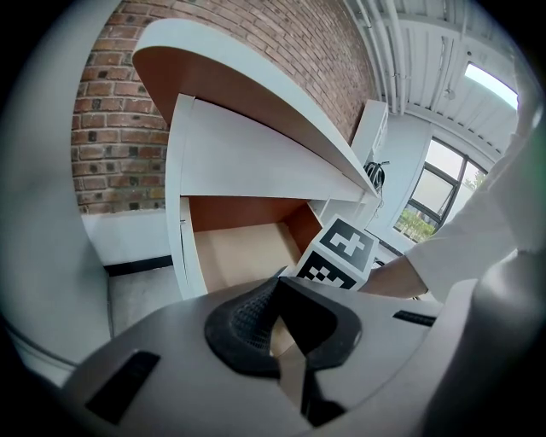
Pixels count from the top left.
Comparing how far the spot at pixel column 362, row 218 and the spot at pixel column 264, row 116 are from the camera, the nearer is the spot at pixel column 264, row 116.
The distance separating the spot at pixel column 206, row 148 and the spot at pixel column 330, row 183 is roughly 26.3 centimeters.
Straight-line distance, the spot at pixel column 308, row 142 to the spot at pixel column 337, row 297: 14.8 centimeters.
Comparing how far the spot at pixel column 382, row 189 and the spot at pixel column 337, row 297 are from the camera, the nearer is the spot at pixel column 337, row 297.
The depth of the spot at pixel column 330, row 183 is 27.6 centimeters.
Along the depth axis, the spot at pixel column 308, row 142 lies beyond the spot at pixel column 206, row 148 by 4.0 centimeters.
